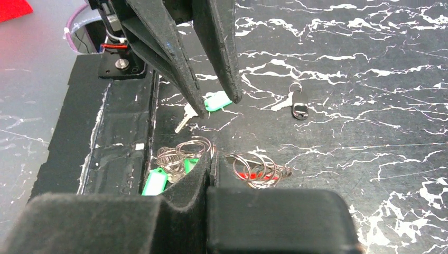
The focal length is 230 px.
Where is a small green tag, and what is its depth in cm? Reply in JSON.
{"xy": [157, 177], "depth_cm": 26.1}
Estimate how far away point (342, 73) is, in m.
0.351
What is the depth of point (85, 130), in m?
0.293
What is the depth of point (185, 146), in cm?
28.4
